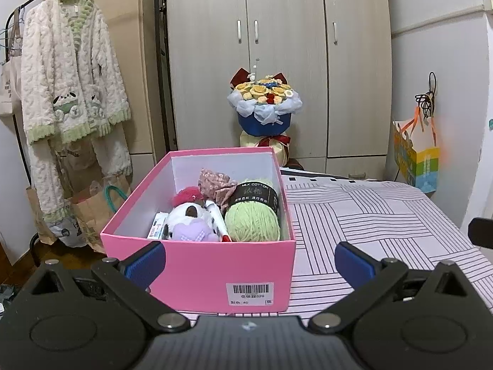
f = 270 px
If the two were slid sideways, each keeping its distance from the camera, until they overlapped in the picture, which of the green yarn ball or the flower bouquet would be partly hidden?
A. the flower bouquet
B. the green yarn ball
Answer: A.
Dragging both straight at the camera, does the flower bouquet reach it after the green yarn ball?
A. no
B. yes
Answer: B.
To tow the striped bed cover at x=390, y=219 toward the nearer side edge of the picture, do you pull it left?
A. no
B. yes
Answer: A.
